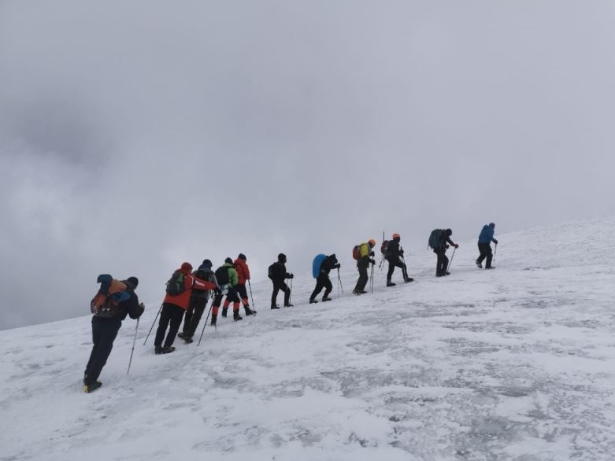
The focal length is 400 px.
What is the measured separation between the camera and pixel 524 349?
20.9 feet

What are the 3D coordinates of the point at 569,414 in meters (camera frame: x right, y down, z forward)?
(2.81, 1.98, 4.33)

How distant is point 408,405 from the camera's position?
496cm

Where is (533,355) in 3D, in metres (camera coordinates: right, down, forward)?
(3.38, 1.88, 6.04)

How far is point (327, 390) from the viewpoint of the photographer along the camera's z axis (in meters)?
5.77

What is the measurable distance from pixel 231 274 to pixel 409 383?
7.47 metres

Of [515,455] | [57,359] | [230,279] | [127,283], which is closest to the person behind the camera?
[515,455]

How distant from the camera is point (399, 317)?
944 cm

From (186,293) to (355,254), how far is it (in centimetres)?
673

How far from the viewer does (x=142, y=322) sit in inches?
577

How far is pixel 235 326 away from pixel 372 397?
6826mm

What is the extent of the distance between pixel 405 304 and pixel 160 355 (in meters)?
6.24

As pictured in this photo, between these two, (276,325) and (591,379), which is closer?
(591,379)

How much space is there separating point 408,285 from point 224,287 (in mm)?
6439

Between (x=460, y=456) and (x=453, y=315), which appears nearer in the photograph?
(x=460, y=456)

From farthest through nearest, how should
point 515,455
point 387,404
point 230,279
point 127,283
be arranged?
point 230,279 > point 127,283 > point 387,404 > point 515,455

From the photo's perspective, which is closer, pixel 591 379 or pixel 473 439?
pixel 473 439

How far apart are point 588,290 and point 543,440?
7.63 meters

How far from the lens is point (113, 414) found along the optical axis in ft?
20.3

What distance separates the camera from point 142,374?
25.7 ft

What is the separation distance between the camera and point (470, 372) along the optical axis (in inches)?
223

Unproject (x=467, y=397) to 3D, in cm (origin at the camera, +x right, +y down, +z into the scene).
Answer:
(196, 206, 495)

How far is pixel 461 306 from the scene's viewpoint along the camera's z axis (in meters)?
9.81
